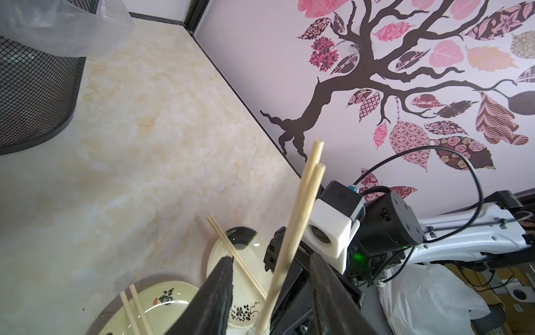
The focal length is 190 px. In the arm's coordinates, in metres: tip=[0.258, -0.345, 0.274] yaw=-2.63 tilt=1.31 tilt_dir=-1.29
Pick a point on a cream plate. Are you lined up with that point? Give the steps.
Cream plate: pixel (166, 299)
Where the gripper would land if lowered vertically: (142, 315)
Offset right in the image: about 0.026 m
Offset up in the image: about 0.020 m
Image right, in the arm's axes = (cos(yaw), sin(yaw)) = (cos(-2.63), sin(-2.63)) = (-0.872, -0.490)
Image up, in the arm's axes = (-sin(yaw), cos(yaw)) = (0.490, -0.872)
Move = offset right * image right + offset up * image up = 0.026 * (-0.872, -0.490) + 0.020 * (0.490, -0.872) = (-0.013, -0.030) m
Target = tip + move = (0.258, -0.345) + (-0.013, -0.030) = (0.245, -0.375) m
Length of the move = sqrt((-0.013)^2 + (-0.030)^2) = 0.033 m
Lined up (within 0.02 m)? 0.033 >= 0.02, so no
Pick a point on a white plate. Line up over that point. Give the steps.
White plate: pixel (248, 301)
Where the gripper would land if lowered vertically: (142, 315)
Offset right in the image: about 0.170 m
Offset up in the image: about 0.031 m
Image right, in the arm's axes = (cos(yaw), sin(yaw)) = (cos(-2.63), sin(-2.63)) = (-0.872, -0.490)
Image up, in the arm's axes = (-sin(yaw), cos(yaw)) = (0.490, -0.872)
Move = offset right * image right + offset up * image up = 0.170 * (-0.872, -0.490) + 0.031 * (0.490, -0.872) = (-0.133, -0.110) m
Target = tip + move = (0.258, -0.345) + (-0.133, -0.110) = (0.125, -0.455) m
Length of the move = sqrt((-0.133)^2 + (-0.110)^2) = 0.173 m
Already lined up (within 0.02 m)? 0.173 >= 0.02, so no
